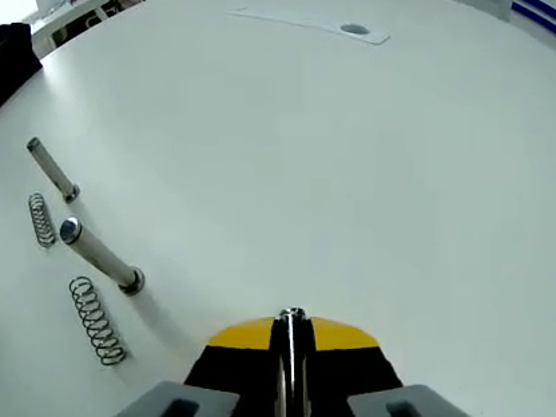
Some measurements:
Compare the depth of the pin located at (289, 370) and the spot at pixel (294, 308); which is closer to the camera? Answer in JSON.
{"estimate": "pin located at (289, 370)"}

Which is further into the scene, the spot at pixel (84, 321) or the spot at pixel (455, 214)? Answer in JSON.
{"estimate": "spot at pixel (455, 214)"}

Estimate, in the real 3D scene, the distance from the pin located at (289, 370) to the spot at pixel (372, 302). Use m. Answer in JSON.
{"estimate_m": 0.055}

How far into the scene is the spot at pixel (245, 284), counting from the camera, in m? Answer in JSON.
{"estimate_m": 0.138}

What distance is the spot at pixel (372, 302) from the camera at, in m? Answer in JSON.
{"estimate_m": 0.127}

